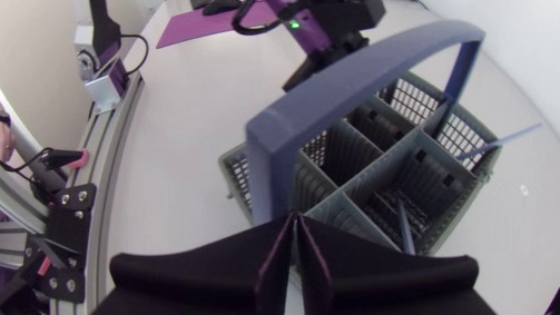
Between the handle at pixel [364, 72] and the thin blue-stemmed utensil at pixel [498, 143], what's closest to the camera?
handle

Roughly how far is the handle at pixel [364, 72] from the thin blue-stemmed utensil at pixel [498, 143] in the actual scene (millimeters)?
207

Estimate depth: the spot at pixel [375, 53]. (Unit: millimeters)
91

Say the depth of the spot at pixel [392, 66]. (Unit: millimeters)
86

